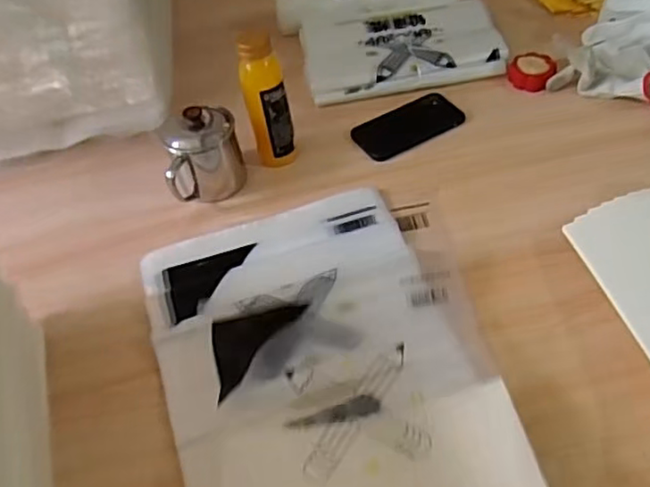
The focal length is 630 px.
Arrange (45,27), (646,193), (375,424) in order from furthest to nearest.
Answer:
(45,27)
(646,193)
(375,424)

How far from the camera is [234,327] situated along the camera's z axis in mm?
634

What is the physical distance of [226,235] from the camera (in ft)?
2.479

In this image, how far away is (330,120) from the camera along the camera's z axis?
0.860m

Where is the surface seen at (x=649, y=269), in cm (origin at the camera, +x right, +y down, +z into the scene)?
(32.3, 2.6, 60.3)

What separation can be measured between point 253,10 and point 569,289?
807 mm

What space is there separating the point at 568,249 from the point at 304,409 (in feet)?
1.086

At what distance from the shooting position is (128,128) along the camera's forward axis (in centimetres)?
88.9

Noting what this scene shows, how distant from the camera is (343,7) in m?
0.974

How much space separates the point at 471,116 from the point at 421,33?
17.6 centimetres

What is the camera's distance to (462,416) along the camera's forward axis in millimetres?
525

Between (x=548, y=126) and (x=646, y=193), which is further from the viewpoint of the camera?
(x=548, y=126)

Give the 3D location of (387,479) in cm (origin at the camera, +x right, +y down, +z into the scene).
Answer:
(5.0, 18.8, 49.8)

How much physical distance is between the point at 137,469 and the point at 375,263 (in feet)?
0.994

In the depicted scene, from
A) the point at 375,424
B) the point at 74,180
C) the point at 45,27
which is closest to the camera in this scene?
the point at 375,424

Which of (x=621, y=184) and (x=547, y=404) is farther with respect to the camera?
(x=621, y=184)

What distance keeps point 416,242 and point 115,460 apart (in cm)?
38.1

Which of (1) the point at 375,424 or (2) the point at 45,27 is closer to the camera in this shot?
(1) the point at 375,424

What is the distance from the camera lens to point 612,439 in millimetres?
541

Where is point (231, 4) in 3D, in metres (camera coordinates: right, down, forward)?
(-0.167, -0.436, 1.166)

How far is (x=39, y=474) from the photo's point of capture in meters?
0.545

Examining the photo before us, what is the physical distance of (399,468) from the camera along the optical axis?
0.501 meters

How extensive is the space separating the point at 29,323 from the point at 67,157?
285 millimetres
